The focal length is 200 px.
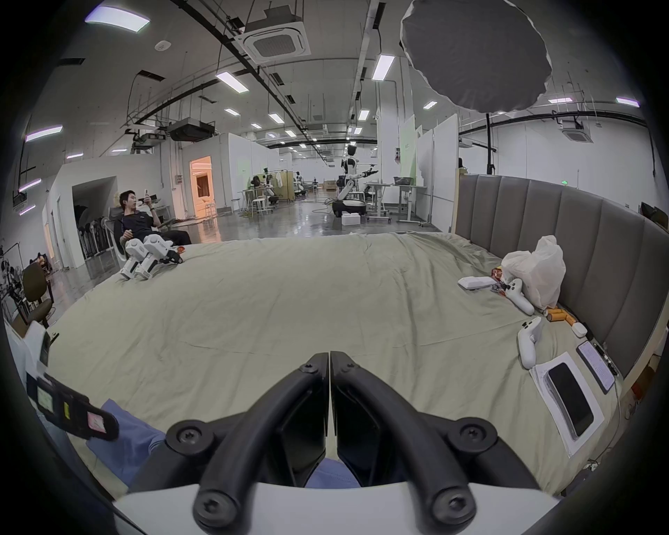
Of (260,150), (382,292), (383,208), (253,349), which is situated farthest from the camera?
(260,150)

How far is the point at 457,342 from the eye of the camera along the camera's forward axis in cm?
31.7

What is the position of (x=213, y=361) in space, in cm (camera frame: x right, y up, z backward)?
(-21.9, -16.9, -28.8)

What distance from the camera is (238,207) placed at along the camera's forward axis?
19.583ft

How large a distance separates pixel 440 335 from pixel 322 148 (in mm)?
7348

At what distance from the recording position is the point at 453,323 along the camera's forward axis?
36.8cm

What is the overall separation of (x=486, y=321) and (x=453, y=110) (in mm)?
8114

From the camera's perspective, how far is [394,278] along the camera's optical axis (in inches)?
21.99

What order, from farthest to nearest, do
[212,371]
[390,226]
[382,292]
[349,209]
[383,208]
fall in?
[383,208] → [349,209] → [390,226] → [382,292] → [212,371]

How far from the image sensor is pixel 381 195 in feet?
12.497

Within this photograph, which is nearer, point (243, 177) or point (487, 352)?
point (487, 352)

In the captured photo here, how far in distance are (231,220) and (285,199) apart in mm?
2305

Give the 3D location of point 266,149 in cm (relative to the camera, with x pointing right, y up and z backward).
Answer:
(-255.0, 443.7, -628.8)

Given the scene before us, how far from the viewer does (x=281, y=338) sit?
0.355 meters

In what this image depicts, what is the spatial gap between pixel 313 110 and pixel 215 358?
8.210 metres

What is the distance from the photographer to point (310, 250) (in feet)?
2.654

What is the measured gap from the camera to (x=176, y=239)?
1.346 meters

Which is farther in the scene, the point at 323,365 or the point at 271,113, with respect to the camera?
the point at 271,113

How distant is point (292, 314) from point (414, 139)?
3899mm

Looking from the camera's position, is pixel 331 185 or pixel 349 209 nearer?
pixel 349 209

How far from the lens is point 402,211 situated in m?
4.473

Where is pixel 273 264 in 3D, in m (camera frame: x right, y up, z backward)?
(-0.223, 0.013, -0.691)

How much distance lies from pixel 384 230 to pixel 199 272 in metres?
2.884
